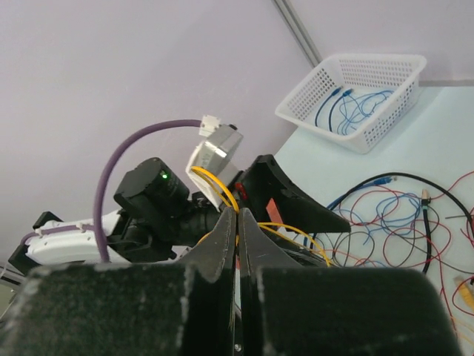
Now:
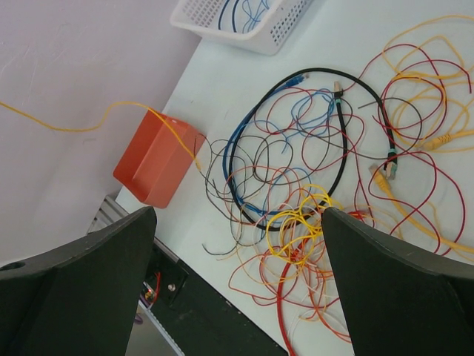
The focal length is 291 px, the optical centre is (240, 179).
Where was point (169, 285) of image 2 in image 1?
[236, 345]
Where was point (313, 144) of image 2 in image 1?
[396, 242]
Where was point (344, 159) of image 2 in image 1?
[426, 264]
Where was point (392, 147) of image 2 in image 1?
out of view
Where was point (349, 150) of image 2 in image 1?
[433, 257]
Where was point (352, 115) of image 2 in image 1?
[439, 223]
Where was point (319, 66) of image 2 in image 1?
[408, 172]
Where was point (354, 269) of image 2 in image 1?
on the gripper
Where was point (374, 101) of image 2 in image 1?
[463, 215]
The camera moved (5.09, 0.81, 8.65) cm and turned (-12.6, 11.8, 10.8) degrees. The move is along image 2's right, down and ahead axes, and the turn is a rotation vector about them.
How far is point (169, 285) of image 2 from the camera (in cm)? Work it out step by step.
Match in image 1: (236, 345)
Lens distortion: small
Corrected for the turn = (236, 345) rotated by (12.6, -11.8, -10.8) degrees = (202, 274)
Parallax in x = 202 - 169 = 33 px
Pixels from centre = 202 - 240 = -38 px
Depth = (focal length * move right - pixels from centre * move ahead) / parallax = (291 * 5.09 - (-38) * 8.65) / 33 = (1481.19 - (-328.7)) / 33 = 1809.89 / 33 = 54.8 cm
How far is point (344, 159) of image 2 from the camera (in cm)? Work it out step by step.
Match in image 1: (426, 264)
Lens distortion: small
Corrected for the turn = (426, 264) rotated by (12.6, -11.8, -10.8) degrees = (352, 167)
Parallax in x = 352 - 344 = 8 px, too small to triangulate
Depth by eye ≈ 44.5 cm
